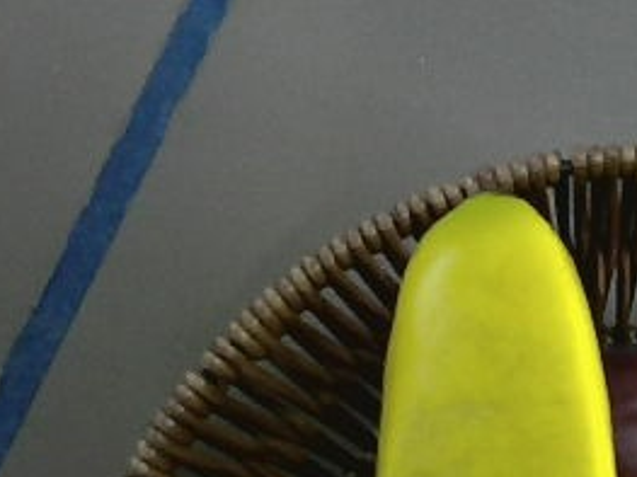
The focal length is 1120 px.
Give me the range from the camera to the point at (98, 444).
=> 26.6 centimeters.
How far are the point at (420, 54) and the point at (52, 369) from each other?
=> 11.5 centimeters.
Compute the depth of the point at (473, 13) in camera coordinates.
=> 27.1 centimeters.
Please determine how far apart the point at (98, 444) and the point at (328, 56) are.
=> 10.6 centimeters.
